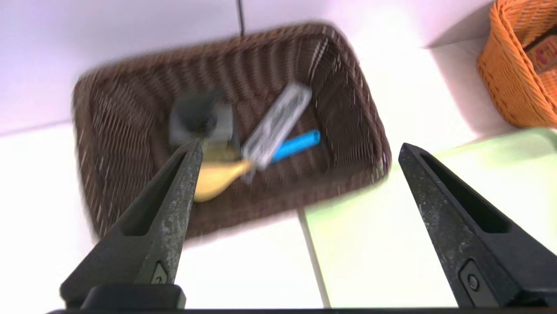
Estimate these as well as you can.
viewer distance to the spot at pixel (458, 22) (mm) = 402
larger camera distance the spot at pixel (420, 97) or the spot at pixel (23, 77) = spot at pixel (420, 97)
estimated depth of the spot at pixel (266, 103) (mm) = 393
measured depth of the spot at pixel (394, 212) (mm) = 366
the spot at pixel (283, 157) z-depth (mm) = 375
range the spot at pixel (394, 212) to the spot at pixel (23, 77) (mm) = 453
